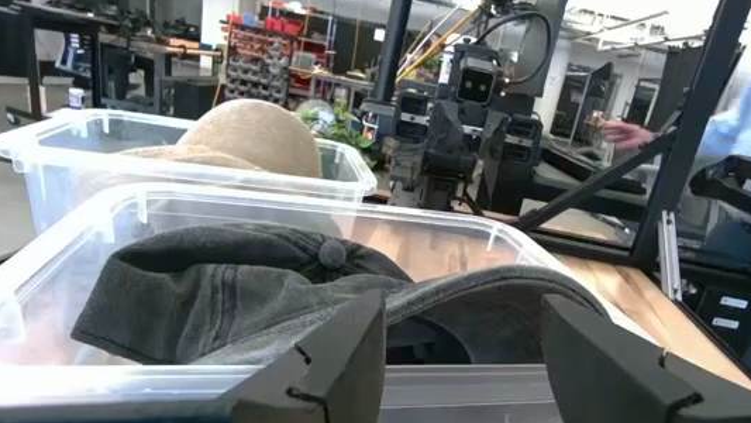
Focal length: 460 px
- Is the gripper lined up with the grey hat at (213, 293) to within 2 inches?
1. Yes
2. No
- 2
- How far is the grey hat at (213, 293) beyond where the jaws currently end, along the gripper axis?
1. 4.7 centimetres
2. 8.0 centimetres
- 2
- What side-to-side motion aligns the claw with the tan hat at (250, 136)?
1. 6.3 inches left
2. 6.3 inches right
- 1
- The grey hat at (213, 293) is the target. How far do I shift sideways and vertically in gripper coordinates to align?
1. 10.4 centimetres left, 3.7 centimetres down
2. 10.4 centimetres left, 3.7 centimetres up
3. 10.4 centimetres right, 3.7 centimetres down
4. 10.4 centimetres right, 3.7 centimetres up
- 1
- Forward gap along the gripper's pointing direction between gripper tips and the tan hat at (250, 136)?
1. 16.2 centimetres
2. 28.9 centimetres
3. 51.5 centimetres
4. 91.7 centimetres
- 2
